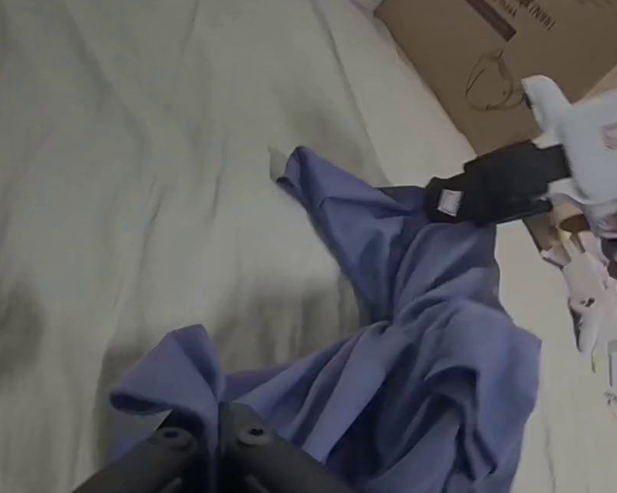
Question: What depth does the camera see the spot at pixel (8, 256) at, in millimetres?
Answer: That's 164 millimetres.

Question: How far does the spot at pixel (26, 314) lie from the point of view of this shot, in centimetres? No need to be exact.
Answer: 16 centimetres, roughly.

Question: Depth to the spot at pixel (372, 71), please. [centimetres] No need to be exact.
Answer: Somewhere near 68 centimetres.

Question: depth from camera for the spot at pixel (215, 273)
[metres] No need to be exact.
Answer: Looks like 0.24 metres.

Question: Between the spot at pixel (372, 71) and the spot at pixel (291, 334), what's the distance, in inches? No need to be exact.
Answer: Around 22 inches.

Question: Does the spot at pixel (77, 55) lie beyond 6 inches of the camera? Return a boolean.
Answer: True

